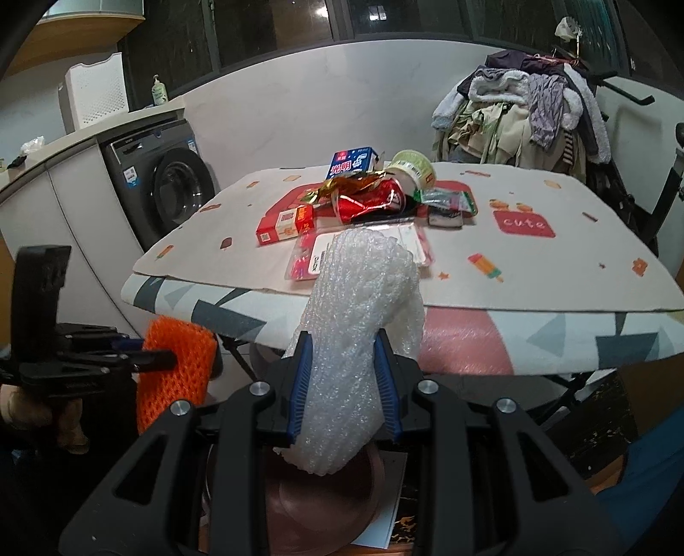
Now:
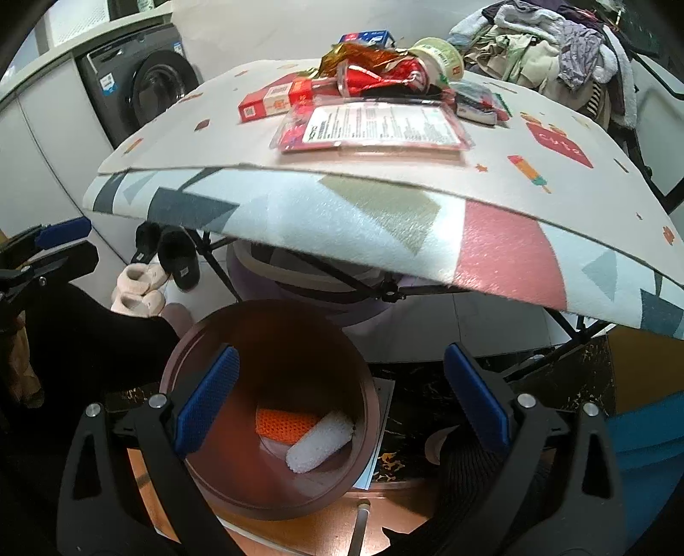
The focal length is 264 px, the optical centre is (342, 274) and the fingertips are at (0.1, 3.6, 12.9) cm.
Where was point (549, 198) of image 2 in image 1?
[502, 287]
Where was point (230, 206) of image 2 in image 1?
[259, 322]
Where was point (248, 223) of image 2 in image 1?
[274, 336]
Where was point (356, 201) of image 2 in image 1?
[349, 318]
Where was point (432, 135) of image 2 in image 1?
[405, 255]
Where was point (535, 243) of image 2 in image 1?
[483, 330]
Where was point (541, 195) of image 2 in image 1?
[494, 286]
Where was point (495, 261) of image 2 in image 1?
[448, 351]
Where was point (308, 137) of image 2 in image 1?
[312, 268]
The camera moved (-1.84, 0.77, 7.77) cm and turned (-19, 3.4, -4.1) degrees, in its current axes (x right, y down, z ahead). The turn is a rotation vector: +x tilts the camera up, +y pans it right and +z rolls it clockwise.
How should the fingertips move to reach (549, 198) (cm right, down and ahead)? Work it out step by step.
In image 1: (502, 287)
Lens distortion: too large to triangulate
Depth ≈ 15.9 cm
Right of the camera ≈ 17.0 cm
Down from the camera ≈ -6.2 cm
From the fingertips = (right, down, depth) - fingertips = (17.0, -6.2, 15.9) - (0.1, 3.6, 12.9) = (16.9, -9.8, 3.0) cm
Between the fingers? no
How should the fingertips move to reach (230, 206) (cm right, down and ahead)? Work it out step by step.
In image 1: (259, 322)
Lens distortion: too large to triangulate
Depth ≈ 18.0 cm
Right of the camera ≈ -8.4 cm
Down from the camera ≈ -5.1 cm
From the fingertips = (right, down, depth) - fingertips = (-8.4, -5.1, 18.0) - (0.1, 3.6, 12.9) = (-8.5, -8.7, 5.1) cm
Between the fingers? no
